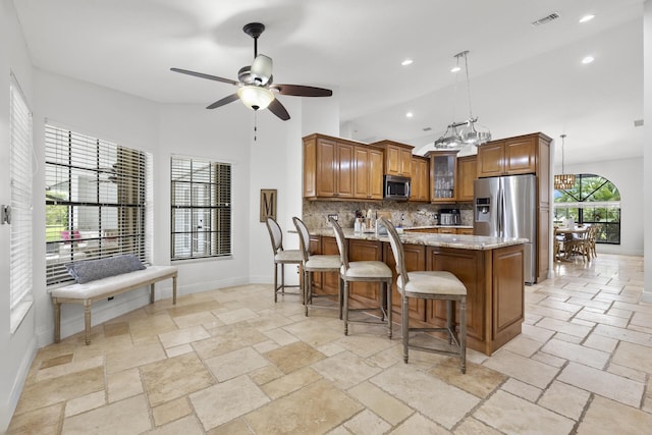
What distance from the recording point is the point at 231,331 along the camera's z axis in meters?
3.01

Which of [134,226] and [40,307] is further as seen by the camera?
[134,226]

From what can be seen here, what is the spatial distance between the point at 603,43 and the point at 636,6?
49 cm

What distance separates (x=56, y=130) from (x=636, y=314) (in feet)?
21.1

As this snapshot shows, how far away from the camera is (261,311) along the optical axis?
11.9 ft

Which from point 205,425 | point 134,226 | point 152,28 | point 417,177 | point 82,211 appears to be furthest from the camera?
point 417,177

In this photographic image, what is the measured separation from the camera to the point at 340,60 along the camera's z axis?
368 centimetres

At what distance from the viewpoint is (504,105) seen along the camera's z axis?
567 centimetres

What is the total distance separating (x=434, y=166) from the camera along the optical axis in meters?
6.42

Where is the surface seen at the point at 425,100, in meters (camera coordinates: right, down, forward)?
(1.81, -2.13, 5.57)

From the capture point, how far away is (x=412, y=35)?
127 inches

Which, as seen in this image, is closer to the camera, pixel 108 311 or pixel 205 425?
pixel 205 425

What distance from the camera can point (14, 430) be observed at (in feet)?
5.48

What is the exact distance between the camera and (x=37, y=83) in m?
2.90

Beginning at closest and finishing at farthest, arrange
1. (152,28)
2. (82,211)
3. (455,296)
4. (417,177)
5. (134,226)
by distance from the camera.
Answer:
(455,296) < (152,28) < (82,211) < (134,226) < (417,177)

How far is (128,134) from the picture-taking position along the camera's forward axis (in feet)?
12.5

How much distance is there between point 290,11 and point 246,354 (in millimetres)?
2984

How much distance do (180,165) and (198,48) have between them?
1.81 m

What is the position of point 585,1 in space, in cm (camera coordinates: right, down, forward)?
(252, -210, 297)

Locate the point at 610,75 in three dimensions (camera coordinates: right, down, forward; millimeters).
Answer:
(4259, -2118, 4574)

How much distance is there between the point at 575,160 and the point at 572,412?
34.4 ft

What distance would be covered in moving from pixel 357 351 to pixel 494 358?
107 centimetres

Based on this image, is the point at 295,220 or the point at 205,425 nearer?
the point at 205,425
